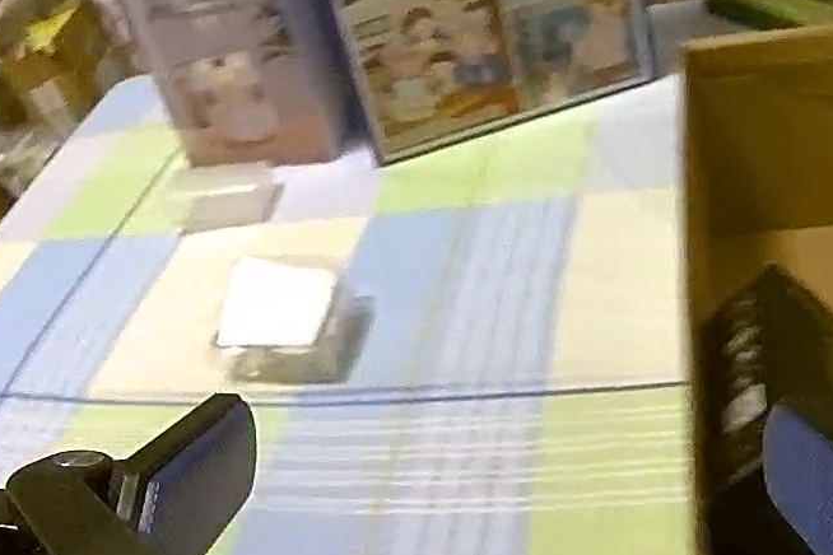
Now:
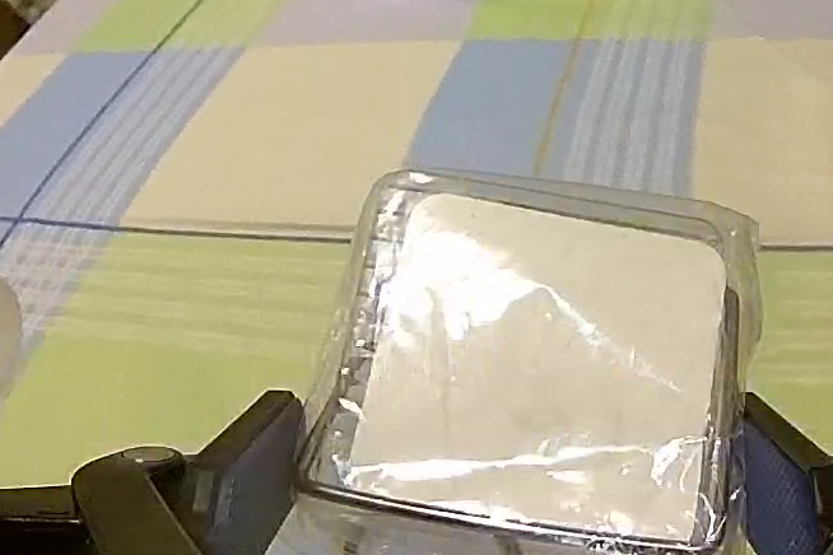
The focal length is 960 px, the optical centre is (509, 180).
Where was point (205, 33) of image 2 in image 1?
[155, 217]
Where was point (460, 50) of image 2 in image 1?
[368, 223]
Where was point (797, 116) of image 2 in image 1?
[654, 262]
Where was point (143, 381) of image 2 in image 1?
hidden
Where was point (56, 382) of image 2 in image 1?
hidden
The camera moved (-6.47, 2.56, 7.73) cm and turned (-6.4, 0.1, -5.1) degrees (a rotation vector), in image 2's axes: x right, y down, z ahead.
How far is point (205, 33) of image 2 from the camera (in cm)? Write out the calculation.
Same point in image 1: (155, 217)
Lens distortion: too large to triangulate
Estimated depth ≈ 61.2 cm
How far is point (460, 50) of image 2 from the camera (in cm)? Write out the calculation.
Same point in image 1: (368, 223)
Lens distortion: small
Corrected for the turn = (368, 223) rotated by (6.4, -0.1, 5.1) degrees = (368, 103)
Disparity in x = 368 - 460 = -92 px
Pixels from centre = 368 - 509 = -141 px
Depth = (focal length × move right - pixels from centre × move ahead) / disparity = (960 × (-6.47) - (-141) × 7.73) / (-92) = (-6211.2 - (-1089.93)) / (-92) = -5121.27 / (-92) = 55.7 cm
